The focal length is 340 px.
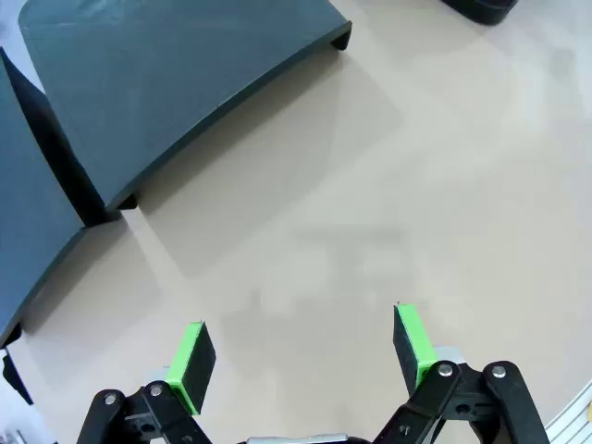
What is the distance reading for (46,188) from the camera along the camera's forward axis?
0.676 feet

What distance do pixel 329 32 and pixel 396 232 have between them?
0.148 m

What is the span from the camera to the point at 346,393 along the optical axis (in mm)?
233

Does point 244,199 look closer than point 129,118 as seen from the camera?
No

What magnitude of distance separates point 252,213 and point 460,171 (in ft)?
0.539

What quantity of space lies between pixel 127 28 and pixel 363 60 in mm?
191

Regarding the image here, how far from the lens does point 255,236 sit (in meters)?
0.255

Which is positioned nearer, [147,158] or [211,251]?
[147,158]

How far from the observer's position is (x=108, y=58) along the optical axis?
0.651 ft

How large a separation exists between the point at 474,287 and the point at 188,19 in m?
0.285

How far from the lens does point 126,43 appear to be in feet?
0.649

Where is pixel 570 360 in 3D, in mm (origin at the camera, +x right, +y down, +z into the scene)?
(235, 114, 203)

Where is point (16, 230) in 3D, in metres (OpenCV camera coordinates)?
(-0.232, 0.003, 0.209)

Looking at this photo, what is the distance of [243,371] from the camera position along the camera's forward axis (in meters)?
0.247

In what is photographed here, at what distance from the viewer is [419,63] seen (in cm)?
24.8

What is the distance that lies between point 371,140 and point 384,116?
2.3cm

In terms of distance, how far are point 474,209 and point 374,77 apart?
13.3 cm

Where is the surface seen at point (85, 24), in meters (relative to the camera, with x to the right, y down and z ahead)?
(-0.168, -0.162, 0.194)

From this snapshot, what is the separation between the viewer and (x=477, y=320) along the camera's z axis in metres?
0.223

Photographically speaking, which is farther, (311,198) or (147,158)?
(311,198)

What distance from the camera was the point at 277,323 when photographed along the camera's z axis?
24.7cm
